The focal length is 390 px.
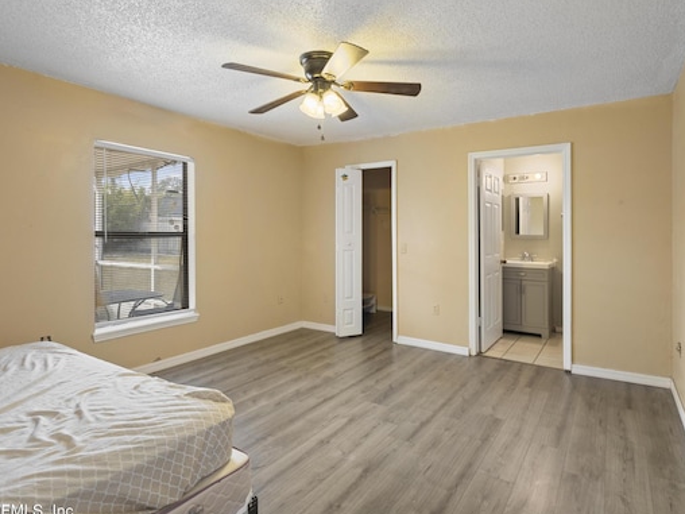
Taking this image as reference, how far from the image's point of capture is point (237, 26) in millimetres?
2238

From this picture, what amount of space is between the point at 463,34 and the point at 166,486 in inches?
105

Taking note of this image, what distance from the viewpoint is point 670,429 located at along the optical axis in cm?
250

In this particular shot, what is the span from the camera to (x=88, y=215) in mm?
3276

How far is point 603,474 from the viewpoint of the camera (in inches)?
81.9

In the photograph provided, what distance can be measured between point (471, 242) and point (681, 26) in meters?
2.35

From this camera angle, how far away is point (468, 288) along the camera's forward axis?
4.12 m

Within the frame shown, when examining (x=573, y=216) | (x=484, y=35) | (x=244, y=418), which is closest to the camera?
(x=484, y=35)

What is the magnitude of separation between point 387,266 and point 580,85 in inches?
173

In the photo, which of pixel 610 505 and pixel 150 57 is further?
pixel 150 57

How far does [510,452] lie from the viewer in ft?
7.59

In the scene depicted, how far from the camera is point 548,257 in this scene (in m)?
5.08

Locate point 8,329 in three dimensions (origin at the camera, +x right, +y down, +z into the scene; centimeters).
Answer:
(-238, 52, 288)

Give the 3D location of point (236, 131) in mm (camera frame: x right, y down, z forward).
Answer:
(-1200, -1437, 4451)

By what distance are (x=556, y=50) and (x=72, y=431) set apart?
3.26m

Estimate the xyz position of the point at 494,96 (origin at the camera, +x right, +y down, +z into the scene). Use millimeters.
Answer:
(1311, -1382, 3261)

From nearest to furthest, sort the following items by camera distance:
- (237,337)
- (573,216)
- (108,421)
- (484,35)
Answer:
(108,421), (484,35), (573,216), (237,337)

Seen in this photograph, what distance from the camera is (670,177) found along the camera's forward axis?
10.1ft

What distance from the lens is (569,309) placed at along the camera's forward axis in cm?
357

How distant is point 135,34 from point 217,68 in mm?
573

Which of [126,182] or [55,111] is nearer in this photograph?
[55,111]

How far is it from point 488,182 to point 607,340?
1.99 meters

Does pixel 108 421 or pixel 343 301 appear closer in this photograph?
pixel 108 421
